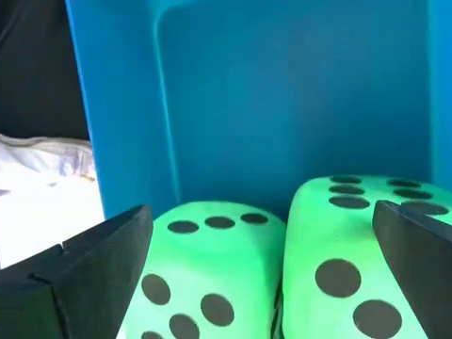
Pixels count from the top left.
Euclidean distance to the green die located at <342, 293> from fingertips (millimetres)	43
